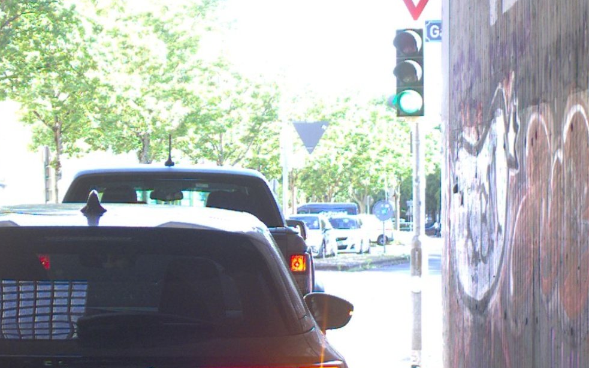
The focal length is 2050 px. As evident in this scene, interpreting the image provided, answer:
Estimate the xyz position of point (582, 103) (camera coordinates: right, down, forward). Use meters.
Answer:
(1.44, -0.40, 10.33)

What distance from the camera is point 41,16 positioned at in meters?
59.6

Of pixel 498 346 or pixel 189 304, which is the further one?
pixel 498 346

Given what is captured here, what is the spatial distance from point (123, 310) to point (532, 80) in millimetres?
6202

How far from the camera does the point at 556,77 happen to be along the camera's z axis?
434 inches

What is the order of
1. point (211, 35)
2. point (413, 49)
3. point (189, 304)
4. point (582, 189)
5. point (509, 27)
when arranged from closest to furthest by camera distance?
1. point (189, 304)
2. point (582, 189)
3. point (509, 27)
4. point (413, 49)
5. point (211, 35)

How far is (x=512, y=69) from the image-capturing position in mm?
12723

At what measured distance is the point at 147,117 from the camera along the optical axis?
6957 centimetres

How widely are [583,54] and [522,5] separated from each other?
6.57 feet

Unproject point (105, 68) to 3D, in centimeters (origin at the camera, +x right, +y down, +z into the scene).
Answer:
(-548, -333, 5960)

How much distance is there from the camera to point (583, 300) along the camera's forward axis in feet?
33.5

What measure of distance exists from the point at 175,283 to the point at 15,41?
50.9 metres

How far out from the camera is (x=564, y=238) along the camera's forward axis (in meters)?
10.8

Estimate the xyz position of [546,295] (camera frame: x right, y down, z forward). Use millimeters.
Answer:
(1406, 620, 11461)

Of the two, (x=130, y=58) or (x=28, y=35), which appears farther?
(x=130, y=58)

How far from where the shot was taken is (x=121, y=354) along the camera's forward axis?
19.1ft

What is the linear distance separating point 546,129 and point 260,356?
5633 millimetres

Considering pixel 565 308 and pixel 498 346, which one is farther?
pixel 498 346

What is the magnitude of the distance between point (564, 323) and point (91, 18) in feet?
148

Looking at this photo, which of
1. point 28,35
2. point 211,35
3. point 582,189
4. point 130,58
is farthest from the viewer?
point 211,35

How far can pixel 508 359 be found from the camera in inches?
502

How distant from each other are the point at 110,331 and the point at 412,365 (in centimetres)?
1387

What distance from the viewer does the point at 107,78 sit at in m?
60.3
